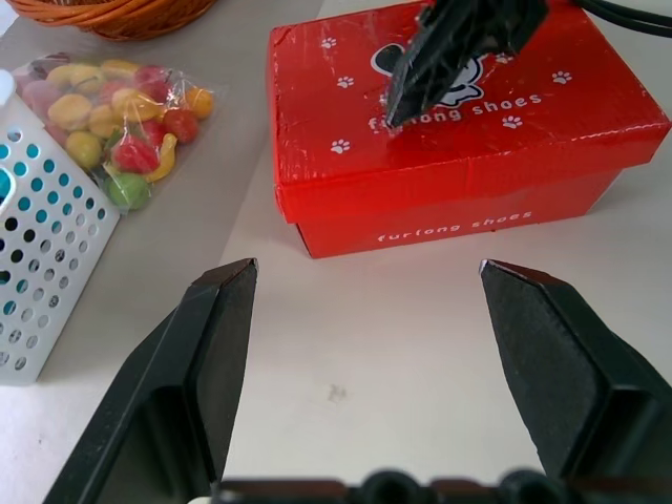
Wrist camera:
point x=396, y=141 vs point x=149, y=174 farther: point x=149, y=174
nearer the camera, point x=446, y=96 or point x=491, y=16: point x=491, y=16
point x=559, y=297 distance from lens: 74 mm
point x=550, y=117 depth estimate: 189 mm
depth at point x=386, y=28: 236 mm
